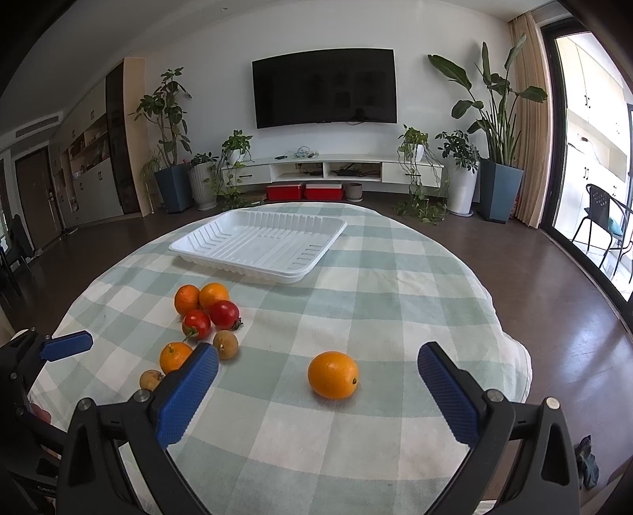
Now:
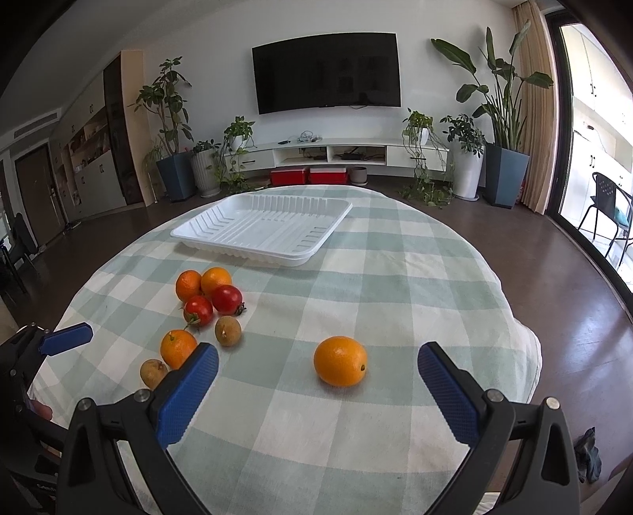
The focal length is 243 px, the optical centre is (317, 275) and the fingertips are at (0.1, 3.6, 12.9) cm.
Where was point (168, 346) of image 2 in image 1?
[168, 358]
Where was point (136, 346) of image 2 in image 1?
[135, 356]
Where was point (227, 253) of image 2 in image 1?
[224, 268]
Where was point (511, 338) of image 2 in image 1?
[500, 352]
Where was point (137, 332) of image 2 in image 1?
[135, 343]
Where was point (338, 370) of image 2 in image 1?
[331, 383]
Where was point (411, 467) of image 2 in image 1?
[401, 474]
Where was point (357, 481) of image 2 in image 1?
[349, 487]
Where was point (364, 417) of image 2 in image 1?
[355, 428]
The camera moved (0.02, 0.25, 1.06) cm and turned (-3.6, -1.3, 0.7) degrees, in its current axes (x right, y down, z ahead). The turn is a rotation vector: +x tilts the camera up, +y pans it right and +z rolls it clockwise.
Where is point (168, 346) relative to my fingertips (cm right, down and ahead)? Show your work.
Match in image 1: (168, 358)
Lens distortion: too large to triangulate
Depth: about 17.8 cm
Right of the camera: about -13.1 cm
Down from the camera: about 6.2 cm
Offset = (right, down, depth) - fingertips = (-13.1, 6.2, 17.8) - (0.1, 3.6, 12.9) = (-13.2, 2.6, 4.9) cm
Would the fingertips close on that exact spot? no
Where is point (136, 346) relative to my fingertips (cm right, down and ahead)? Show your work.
Match in image 1: (135, 356)
Lens distortion: too large to triangulate
Depth: about 20.9 cm
Right of the camera: about -20.4 cm
Down from the camera: about 8.0 cm
Offset = (right, down, depth) - fingertips = (-20.4, 8.0, 20.9) - (0.1, 3.6, 12.9) = (-20.5, 4.4, 8.0) cm
Would the fingertips close on that exact spot? no
